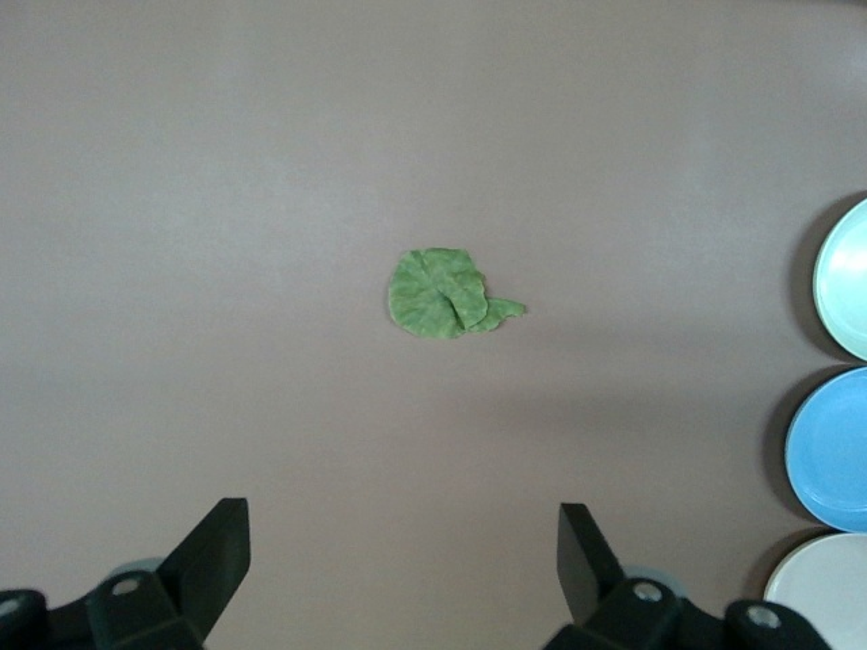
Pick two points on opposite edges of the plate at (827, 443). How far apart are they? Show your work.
Real size: about 16.8 cm
Edges: (826, 382), (826, 523)
Size in pixels = 523 - 382 = 141 px
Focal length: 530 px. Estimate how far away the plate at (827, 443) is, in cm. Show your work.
Distance from the camera = focal length * real size / size in pixels = 530 * 16.8 / 141 = 63.1 cm
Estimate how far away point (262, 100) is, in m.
0.571
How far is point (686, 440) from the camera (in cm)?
61.9
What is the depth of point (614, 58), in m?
0.567
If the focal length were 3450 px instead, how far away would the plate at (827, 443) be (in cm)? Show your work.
Distance from the camera = focal length * real size / size in pixels = 3450 * 16.8 / 141 = 411.1 cm
